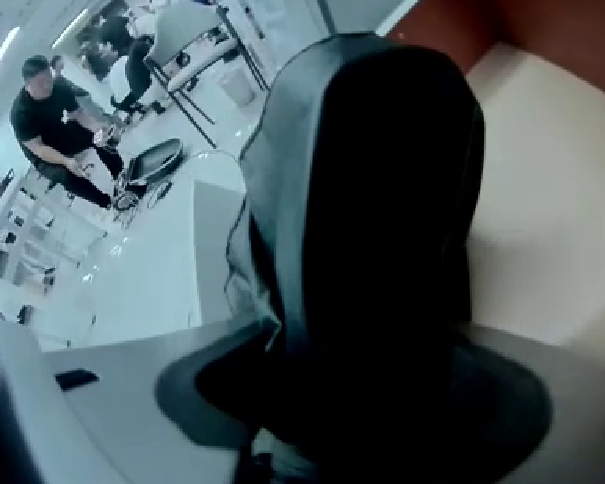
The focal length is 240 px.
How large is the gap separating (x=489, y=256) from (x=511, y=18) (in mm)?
206

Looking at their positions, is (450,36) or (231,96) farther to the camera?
(231,96)

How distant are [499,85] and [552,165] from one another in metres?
0.09

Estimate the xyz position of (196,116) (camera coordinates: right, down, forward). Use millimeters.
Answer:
(-847, -912, 1624)

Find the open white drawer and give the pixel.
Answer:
(604,218)

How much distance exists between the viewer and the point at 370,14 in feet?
0.84

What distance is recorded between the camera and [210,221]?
0.18 m

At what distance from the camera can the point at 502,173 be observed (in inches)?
5.17

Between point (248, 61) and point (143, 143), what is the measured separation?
1558 millimetres

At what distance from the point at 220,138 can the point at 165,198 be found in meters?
0.48

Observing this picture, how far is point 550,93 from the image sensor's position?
0.10m

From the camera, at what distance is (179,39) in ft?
3.49

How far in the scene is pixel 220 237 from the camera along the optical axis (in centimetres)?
17.5

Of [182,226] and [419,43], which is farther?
[182,226]

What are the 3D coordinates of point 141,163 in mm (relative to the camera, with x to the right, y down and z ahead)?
(-1161, -498, 1520)

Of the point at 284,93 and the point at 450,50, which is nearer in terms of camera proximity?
the point at 284,93

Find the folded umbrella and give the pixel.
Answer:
(367, 218)

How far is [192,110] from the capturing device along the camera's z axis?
170.2cm

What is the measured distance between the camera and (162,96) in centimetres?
214.6
